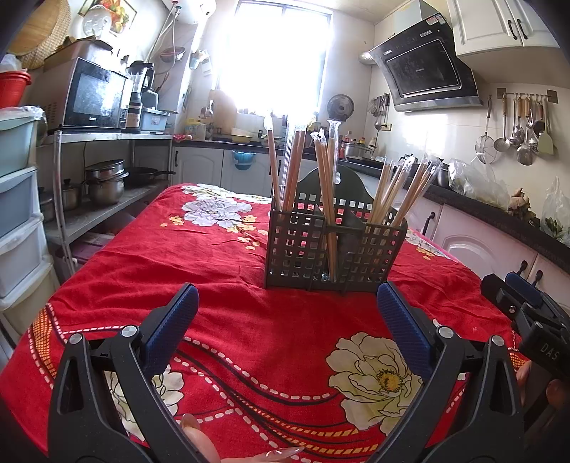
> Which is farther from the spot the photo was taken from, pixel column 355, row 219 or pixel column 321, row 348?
pixel column 355, row 219
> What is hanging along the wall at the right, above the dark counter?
A row of kitchen utensils, such as ladles and spatulas, is hanging there.
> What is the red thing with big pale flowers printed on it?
It is a tablecloth covering the table.
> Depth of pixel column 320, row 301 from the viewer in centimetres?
~25.7 cm
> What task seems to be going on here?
Someone seems to be sorting or putting long, thin sticks that look like chopsticks into a dark slotted holder.
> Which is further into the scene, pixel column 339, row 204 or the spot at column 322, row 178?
pixel column 339, row 204
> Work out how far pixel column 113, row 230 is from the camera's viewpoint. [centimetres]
~100.4 cm
